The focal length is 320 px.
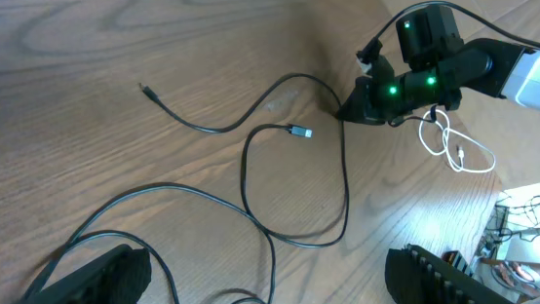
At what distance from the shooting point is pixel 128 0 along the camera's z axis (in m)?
0.446

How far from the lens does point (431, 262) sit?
7.9cm

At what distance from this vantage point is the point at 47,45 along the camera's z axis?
14.60 inches

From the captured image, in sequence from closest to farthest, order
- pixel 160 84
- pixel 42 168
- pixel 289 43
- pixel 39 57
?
pixel 42 168 < pixel 39 57 < pixel 160 84 < pixel 289 43

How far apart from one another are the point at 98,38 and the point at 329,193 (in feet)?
1.317

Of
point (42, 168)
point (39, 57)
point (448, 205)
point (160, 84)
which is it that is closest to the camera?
point (42, 168)

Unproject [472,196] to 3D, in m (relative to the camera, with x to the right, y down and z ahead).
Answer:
(0.479, 0.105, 0.744)

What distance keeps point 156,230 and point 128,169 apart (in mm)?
80

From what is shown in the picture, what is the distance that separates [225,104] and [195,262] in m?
0.225

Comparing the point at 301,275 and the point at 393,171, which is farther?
the point at 393,171

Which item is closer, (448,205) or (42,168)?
(42,168)

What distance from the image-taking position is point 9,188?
31.0cm

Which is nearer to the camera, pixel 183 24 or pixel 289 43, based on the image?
pixel 183 24

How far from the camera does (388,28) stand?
2.634 ft

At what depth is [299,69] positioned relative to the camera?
22.91 inches

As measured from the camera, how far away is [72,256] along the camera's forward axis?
317 millimetres

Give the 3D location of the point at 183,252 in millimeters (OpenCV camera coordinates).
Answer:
(-102, 119, 375)

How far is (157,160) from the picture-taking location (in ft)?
1.294

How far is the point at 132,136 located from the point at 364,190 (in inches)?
15.33

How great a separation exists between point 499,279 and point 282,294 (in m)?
2.339

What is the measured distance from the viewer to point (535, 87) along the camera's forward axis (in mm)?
330

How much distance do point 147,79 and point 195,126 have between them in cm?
8.8

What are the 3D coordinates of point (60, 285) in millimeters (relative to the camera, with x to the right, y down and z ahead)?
(-45, 29, 68)
